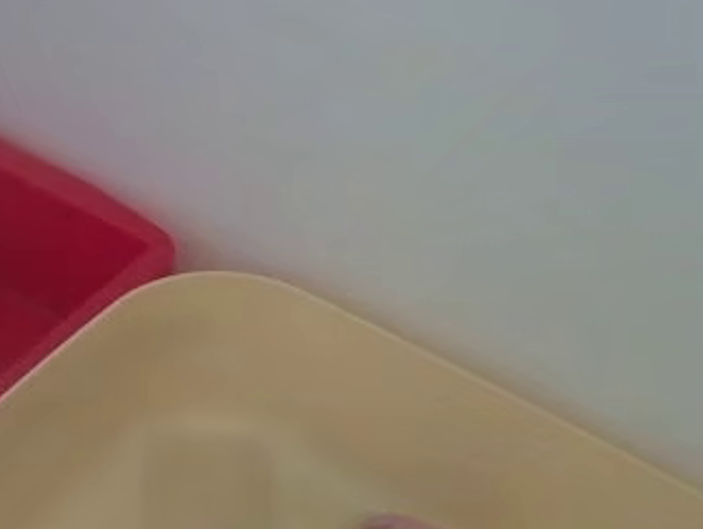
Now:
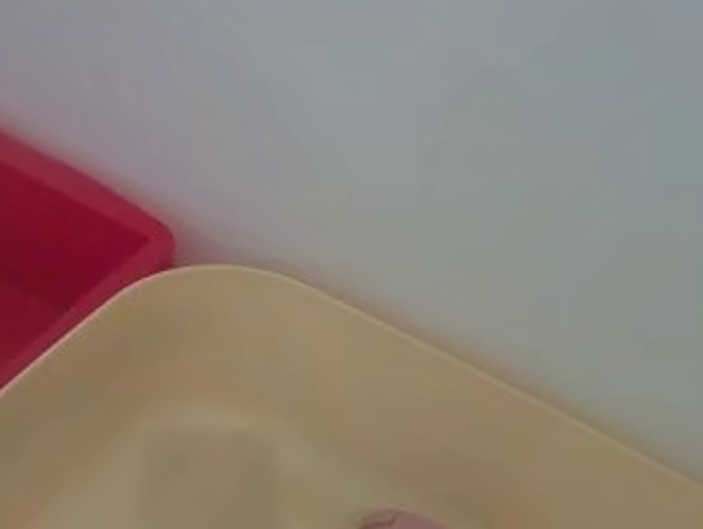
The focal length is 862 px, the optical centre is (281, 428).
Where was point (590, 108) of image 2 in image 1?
[586, 116]
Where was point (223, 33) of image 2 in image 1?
[223, 42]
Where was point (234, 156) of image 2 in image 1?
[234, 163]
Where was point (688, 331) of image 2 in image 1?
[684, 337]
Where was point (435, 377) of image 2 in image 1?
[433, 382]
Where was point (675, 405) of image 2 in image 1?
[672, 410]
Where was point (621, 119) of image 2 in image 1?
[616, 127]
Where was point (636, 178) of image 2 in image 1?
[632, 185]
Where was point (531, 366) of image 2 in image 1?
[529, 371]
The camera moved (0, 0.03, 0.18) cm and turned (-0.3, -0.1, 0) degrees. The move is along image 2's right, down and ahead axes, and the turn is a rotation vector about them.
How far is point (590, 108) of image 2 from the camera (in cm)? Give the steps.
Match in image 1: (586, 116)
Lens distortion: small
Corrected for the turn = (586, 116) rotated by (0.3, 0.1, 0) degrees = (588, 111)
Disparity in y = 111 - 108 = 3 px, too small to triangulate
Depth ≈ 24.2 cm
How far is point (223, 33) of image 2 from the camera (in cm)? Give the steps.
Match in image 1: (223, 42)
Lens distortion: small
Corrected for the turn = (223, 42) rotated by (0.3, 0.1, 0) degrees = (224, 37)
Disparity in y = 37 - 33 = 4 px, too small to triangulate
Depth ≈ 29.0 cm
